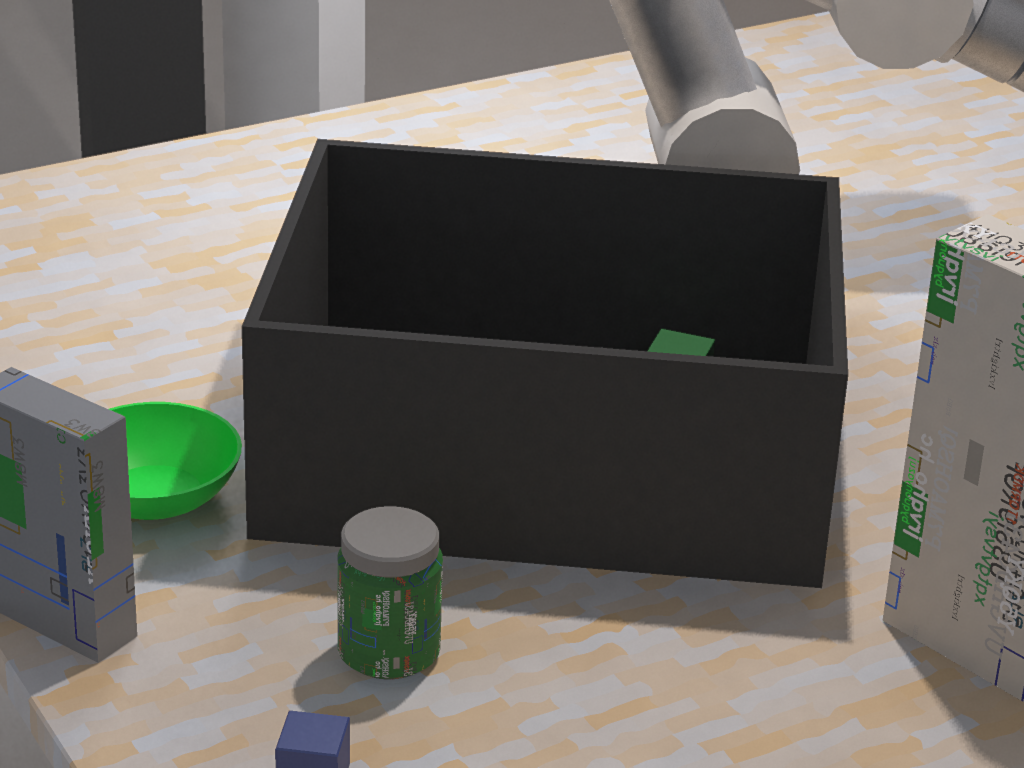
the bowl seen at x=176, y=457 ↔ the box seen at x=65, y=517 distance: 0.25 m
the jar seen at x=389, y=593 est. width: 0.07 m
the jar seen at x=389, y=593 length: 0.11 m
